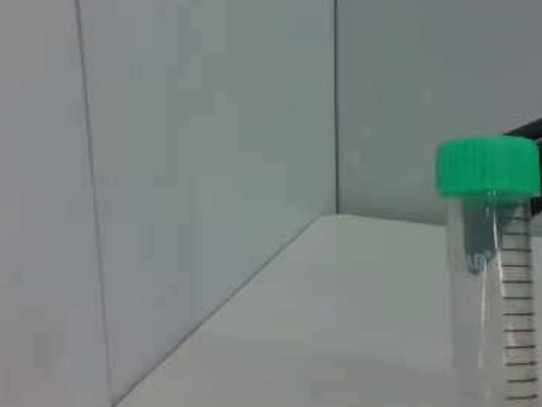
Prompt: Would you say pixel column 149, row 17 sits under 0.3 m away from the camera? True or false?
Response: False

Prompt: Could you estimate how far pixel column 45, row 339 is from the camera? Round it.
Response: 0.50 m

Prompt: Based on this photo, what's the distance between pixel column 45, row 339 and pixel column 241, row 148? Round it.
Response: 0.24 m

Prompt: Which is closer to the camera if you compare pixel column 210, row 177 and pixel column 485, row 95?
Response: Pixel column 210, row 177

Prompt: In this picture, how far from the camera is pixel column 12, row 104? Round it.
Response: 0.45 m

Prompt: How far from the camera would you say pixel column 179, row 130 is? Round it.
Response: 0.60 m

